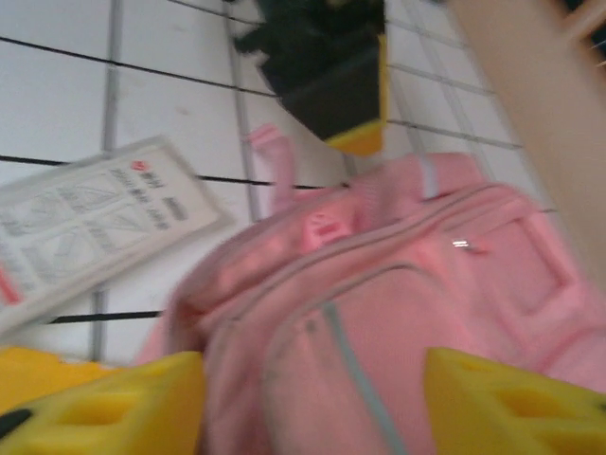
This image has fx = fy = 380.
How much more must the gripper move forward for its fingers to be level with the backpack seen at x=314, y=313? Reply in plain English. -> Projected onto the approach axis, the distance from the fingertips to the backpack seen at x=314, y=313 comes to 96 millimetres.
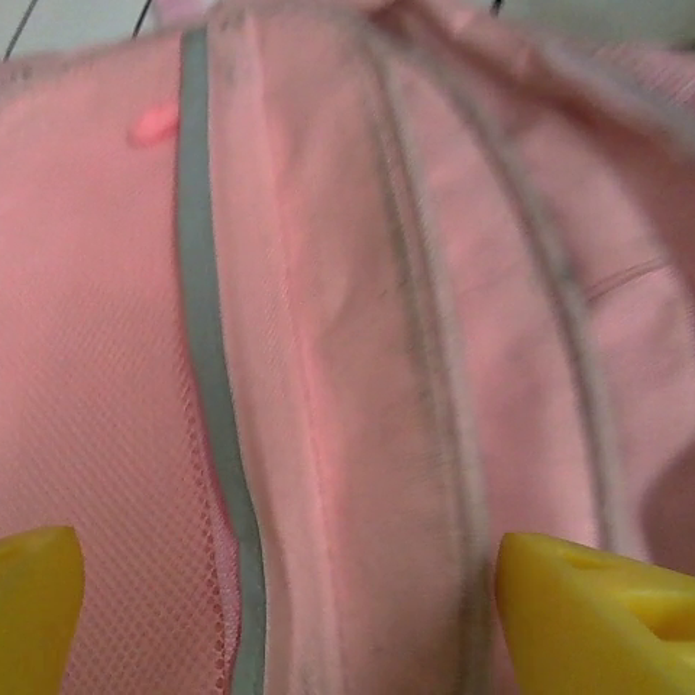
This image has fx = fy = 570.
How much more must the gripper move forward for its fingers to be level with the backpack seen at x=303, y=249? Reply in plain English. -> Projected onto the approach axis, the distance from the fingertips to the backpack seen at x=303, y=249 comes to 63 millimetres.
